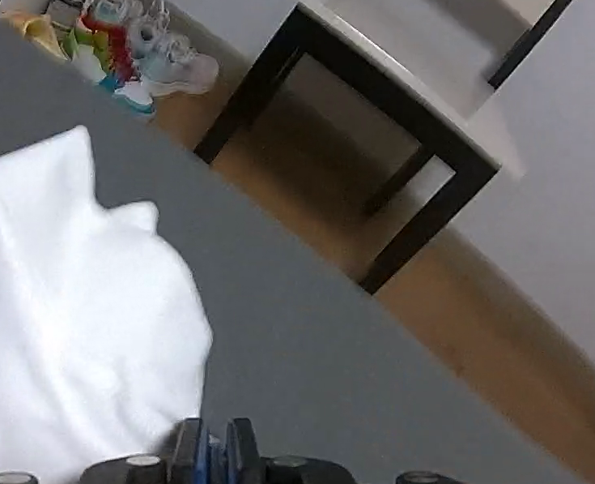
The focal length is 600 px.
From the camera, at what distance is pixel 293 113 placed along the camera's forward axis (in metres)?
1.302

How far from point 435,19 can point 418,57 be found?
29.9 centimetres

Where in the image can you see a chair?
(436, 54)

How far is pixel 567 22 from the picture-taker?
105.6 centimetres

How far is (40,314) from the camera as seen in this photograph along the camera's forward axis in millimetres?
129

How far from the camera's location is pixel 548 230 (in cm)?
126.3

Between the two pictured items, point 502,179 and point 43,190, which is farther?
point 502,179

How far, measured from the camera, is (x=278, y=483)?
0.093 m

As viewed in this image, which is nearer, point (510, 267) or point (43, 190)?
point (43, 190)

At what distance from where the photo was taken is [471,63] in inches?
44.38

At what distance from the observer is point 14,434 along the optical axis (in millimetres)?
116

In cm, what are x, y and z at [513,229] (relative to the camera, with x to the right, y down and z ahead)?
(48.4, -3.5, 128.6)

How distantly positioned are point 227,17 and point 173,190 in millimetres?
1158

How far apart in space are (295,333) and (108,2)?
44.54 inches

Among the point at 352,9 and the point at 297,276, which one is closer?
the point at 297,276

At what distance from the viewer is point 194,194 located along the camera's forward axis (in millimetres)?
225

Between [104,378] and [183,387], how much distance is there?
0.019 metres

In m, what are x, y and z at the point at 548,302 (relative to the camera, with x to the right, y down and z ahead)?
(0.602, 0.134, 1.344)
